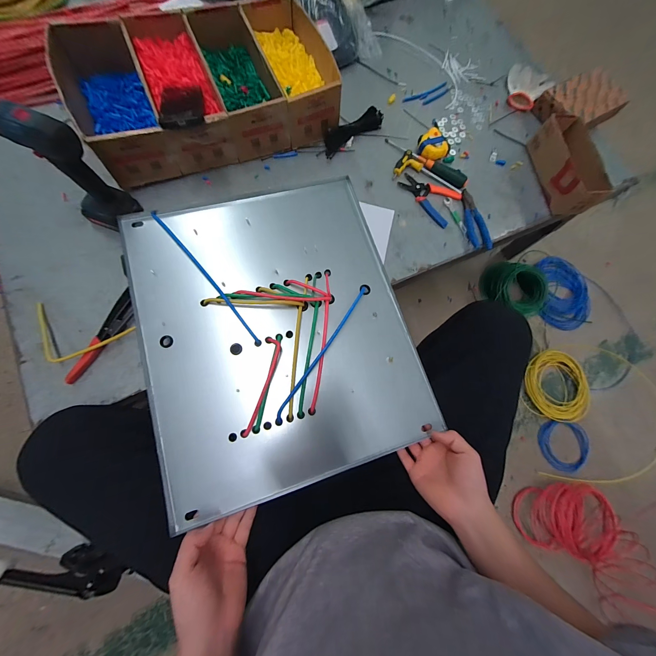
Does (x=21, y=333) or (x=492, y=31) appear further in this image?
(x=492, y=31)

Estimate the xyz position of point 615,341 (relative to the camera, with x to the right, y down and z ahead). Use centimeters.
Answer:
(122.8, 5.9, 117.8)

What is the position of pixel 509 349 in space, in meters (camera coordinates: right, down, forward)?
(0.328, 0.038, 0.500)

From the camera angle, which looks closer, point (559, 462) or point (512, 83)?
point (512, 83)

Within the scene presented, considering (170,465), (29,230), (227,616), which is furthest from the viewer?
(29,230)

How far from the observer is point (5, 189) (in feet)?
1.87

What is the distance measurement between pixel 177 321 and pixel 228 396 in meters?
0.15

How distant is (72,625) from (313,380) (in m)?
0.99

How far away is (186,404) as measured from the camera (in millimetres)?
431

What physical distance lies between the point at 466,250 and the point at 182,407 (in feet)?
2.16

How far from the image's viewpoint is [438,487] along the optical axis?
401 mm

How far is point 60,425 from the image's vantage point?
41.0cm

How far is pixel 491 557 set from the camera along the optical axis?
357 mm

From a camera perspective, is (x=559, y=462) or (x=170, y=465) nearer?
(x=170, y=465)

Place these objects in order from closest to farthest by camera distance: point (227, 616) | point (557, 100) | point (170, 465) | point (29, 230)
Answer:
point (227, 616) < point (170, 465) < point (29, 230) < point (557, 100)

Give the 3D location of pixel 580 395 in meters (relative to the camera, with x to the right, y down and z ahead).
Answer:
(0.984, 0.262, 1.074)

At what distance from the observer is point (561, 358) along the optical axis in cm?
105.4

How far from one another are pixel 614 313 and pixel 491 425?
1.16 meters

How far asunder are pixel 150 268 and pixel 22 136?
0.750 ft

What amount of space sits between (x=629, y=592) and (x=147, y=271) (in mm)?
1589

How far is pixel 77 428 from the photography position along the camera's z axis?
0.43 m

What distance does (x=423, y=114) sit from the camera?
75.3 centimetres

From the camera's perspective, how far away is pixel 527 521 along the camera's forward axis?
91.7 cm
